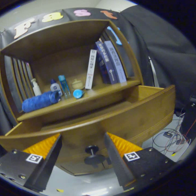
Input: Could you estimate how far the surface at (117,46) is from the camera? Answer in meters. Leave out the unit.
Output: 0.724
Input: Could you estimate how far the counter @ (81,102) is from the camera? Answer in meters. Leave out the unit.
Output: 0.285
Input: Could you estimate how far the surface at (105,109) is from the camera? Answer in meters. Leave out the unit.
Output: 0.426
Input: Could you estimate how far the surface at (79,86) is from the camera? Answer in meters. Leave out the unit.
Output: 0.510
Input: Could you estimate how far the surface at (80,154) is from the camera? Answer in meters. Leave out the unit.
Output: 0.141
